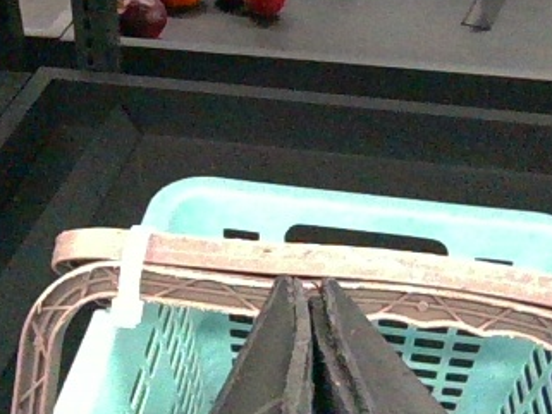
farther object (the point at (463, 385) | the point at (148, 0))	point at (148, 0)
the point at (394, 217) depth value (centimeters)	45.3
range to the point at (346, 399) (centimeters)	7.7
distance camera to the point at (549, 294) (centimeters)	24.4
lens-to-point at (88, 373) distance (centimeters)	33.5
the point at (392, 165) z-depth (centimeters)	83.2
